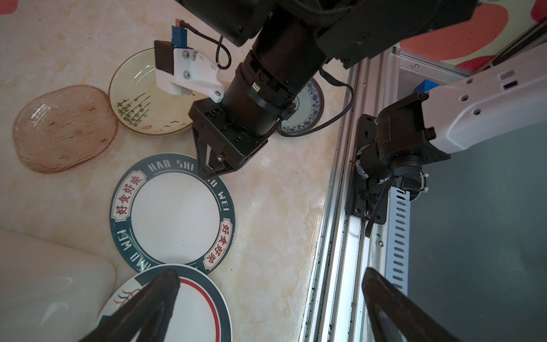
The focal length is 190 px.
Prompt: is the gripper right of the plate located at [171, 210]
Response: yes

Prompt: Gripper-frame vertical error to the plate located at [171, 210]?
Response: down 4.4 inches

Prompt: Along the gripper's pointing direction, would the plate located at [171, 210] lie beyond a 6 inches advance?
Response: yes

